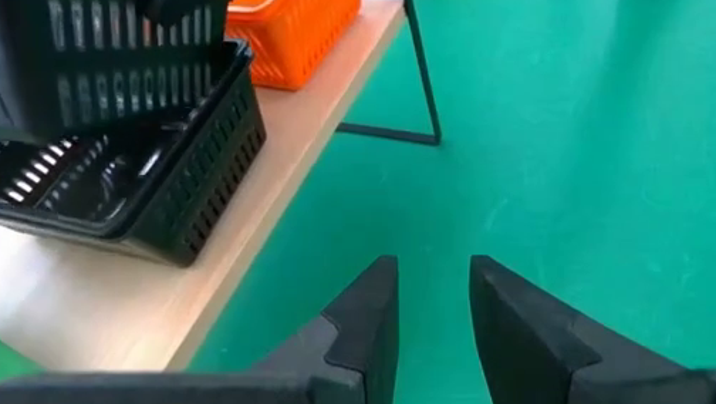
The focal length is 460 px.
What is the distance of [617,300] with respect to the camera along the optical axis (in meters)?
0.31

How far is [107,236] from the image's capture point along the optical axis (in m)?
0.19

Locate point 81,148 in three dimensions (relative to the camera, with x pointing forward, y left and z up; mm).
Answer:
(311, 179, 35)

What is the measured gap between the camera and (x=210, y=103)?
214mm

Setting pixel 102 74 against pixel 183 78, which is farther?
pixel 183 78

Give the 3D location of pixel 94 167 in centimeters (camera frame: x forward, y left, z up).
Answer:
(31.0, 17.0, 2.3)

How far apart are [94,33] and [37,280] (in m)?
0.16

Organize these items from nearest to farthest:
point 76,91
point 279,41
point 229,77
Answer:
point 76,91 → point 229,77 → point 279,41

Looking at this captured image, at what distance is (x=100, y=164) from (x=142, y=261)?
0.10 m

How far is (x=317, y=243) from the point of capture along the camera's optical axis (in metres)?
0.42

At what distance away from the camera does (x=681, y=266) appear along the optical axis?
31.0 cm

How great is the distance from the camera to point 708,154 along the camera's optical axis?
1.158 ft

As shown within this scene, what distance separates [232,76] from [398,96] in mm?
304

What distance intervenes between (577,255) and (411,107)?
23.2 centimetres

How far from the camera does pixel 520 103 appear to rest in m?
0.45

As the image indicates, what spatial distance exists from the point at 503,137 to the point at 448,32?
0.621 ft

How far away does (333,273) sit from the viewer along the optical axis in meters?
0.39

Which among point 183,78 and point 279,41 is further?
point 279,41

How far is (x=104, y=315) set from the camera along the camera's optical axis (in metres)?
0.23

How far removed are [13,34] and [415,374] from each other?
287 mm

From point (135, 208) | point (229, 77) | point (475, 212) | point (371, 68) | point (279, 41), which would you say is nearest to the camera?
point (135, 208)

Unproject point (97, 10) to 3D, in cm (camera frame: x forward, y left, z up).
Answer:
(16.5, 9.1, 6.7)

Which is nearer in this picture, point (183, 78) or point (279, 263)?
point (183, 78)
